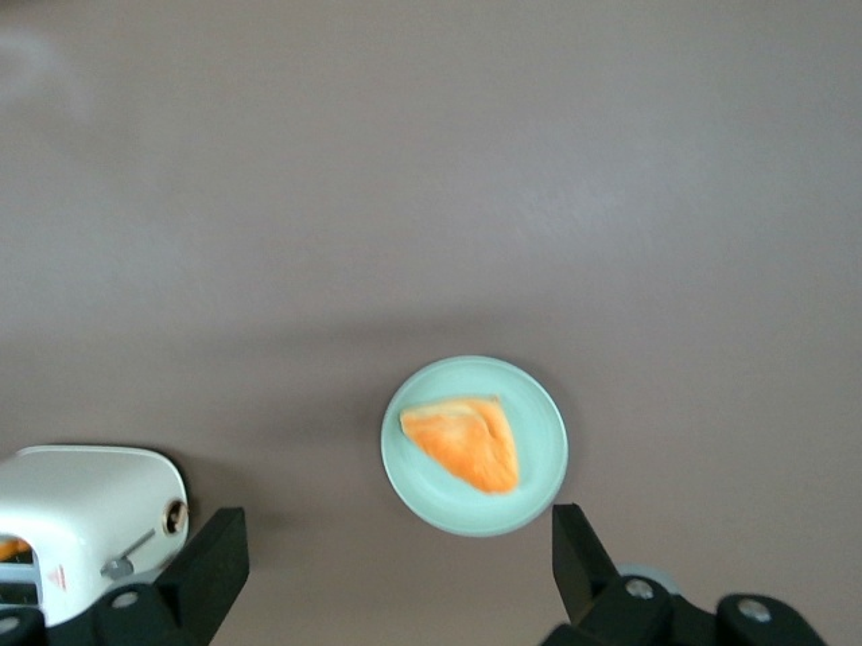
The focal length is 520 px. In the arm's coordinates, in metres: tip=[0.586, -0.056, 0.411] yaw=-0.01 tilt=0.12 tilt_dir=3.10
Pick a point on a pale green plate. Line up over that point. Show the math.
Pale green plate: pixel (539, 464)
Where the gripper would land: (476, 324)
Error right in the picture ≈ 0.067 m
Error up in the picture ≈ -0.154 m
Picture right, in the arm's axes = (cos(yaw), sin(yaw)) = (cos(-0.01), sin(-0.01)) = (1.000, -0.010)
Picture up, in the arm's axes = (-sin(yaw), cos(yaw)) = (0.010, 1.000)
Move = error right × picture right + error up × picture up = 0.067 × (1.000, -0.010) + (-0.154) × (0.010, 1.000) = (0.065, -0.155) m
Goal = tip + move = (0.586, -0.056) + (0.065, -0.155) = (0.651, -0.211) m
Length of the move = √(0.065² + (-0.155)²) = 0.168 m
Lined up before the move (within 0.02 m)? 0.168 ≥ 0.02, so no
